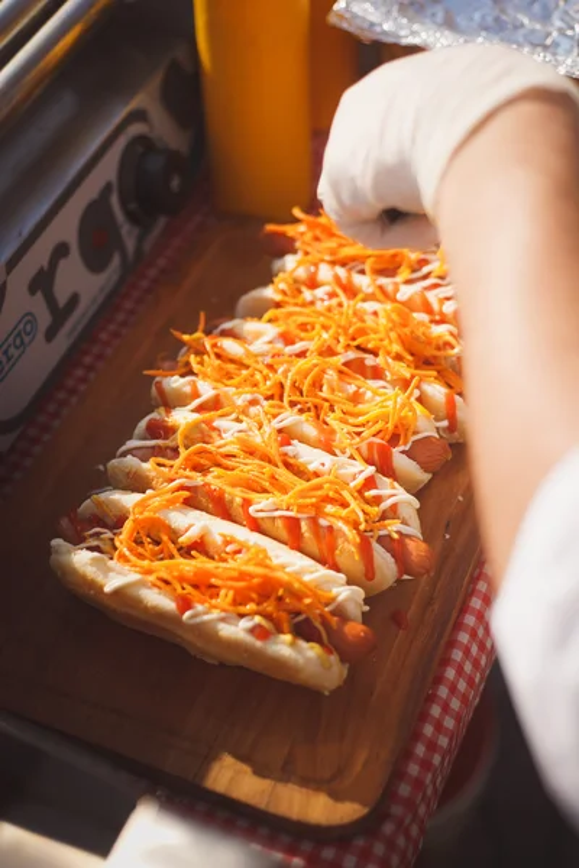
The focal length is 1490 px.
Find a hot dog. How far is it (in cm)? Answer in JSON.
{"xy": [293, 512], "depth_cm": 71.9}
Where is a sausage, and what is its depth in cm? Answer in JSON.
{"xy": [340, 638], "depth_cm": 68.5}
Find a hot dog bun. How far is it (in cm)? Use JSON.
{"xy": [298, 534], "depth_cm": 71.9}
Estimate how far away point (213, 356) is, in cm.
79.9
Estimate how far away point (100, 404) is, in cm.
81.9
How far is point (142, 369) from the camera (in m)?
0.836
